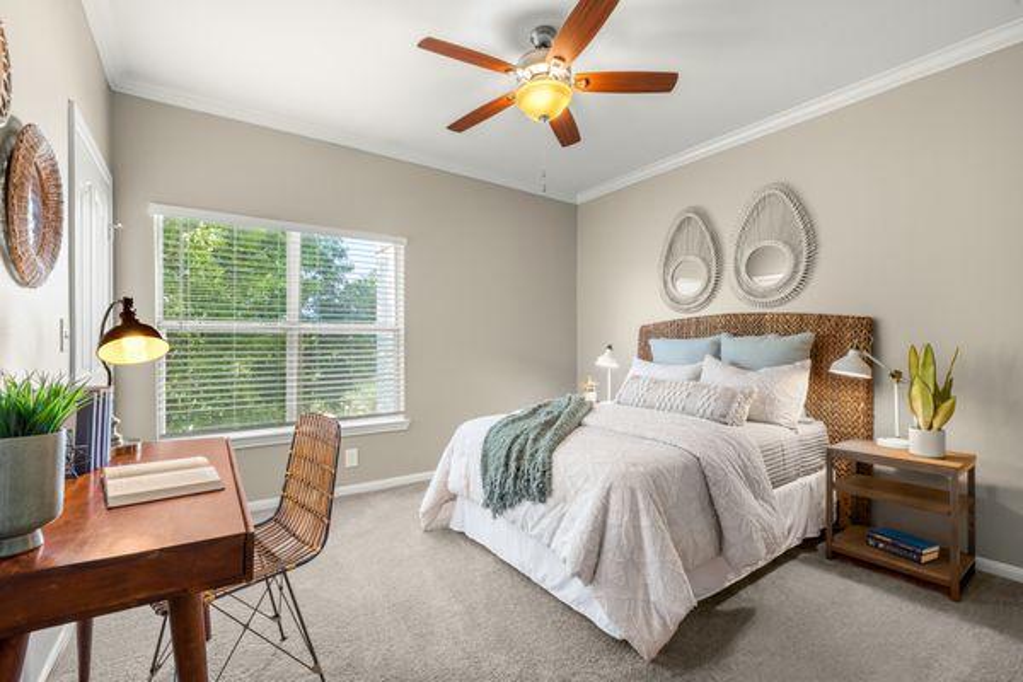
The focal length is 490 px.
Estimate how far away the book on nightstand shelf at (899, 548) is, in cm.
248.0
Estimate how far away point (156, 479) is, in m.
1.400
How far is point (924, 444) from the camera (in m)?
2.400
